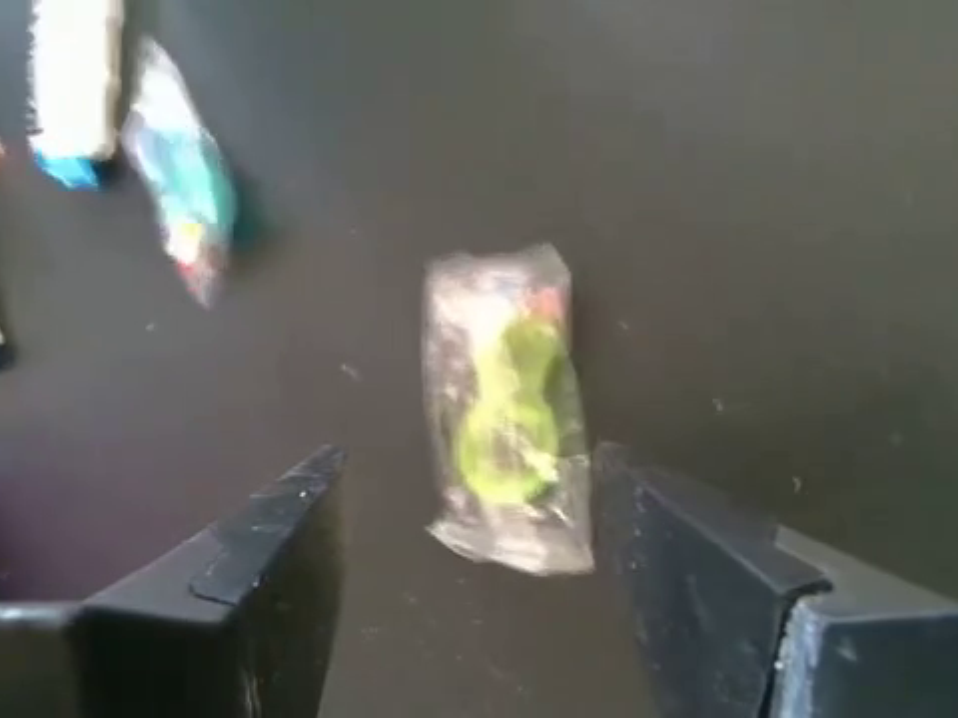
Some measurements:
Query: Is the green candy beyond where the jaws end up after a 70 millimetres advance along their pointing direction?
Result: No.
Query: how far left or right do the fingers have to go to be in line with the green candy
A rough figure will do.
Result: Right by 10 millimetres.
